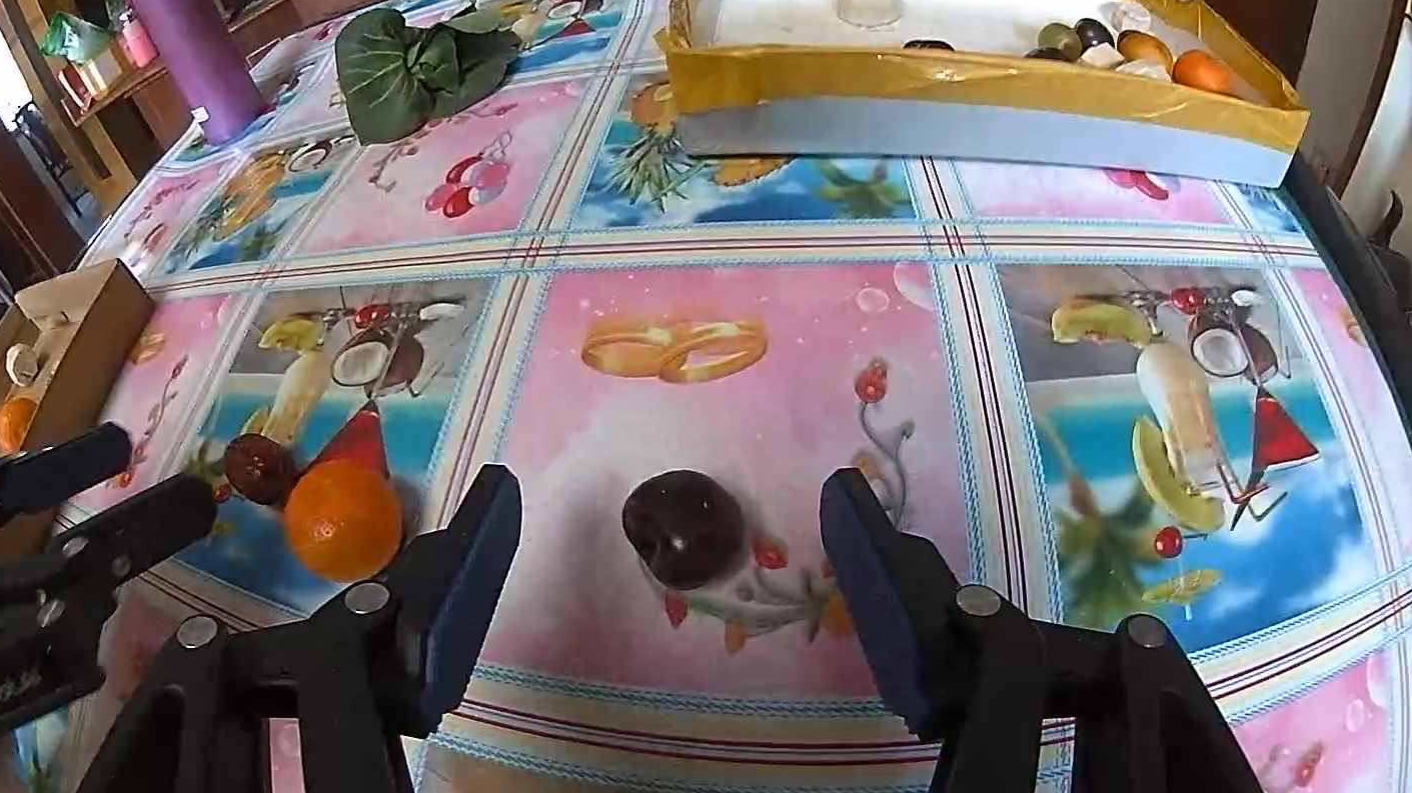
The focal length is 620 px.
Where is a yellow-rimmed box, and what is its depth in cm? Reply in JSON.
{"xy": [768, 70], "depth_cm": 19.5}
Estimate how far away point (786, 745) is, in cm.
10.3
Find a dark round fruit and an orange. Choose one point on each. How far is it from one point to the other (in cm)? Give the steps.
Dark round fruit: pixel (678, 517), depth ≈ 12.5 cm
Orange: pixel (345, 512), depth ≈ 13.4 cm
Gap across the image ≈ 8.4 cm
Depth gap = 13.4 - 12.5 = 0.9 cm
Distance = √(gap across the image² + depth gap²) = √(8.4² + 0.9²) = 8.4 cm
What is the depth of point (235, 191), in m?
0.328
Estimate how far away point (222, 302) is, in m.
0.244
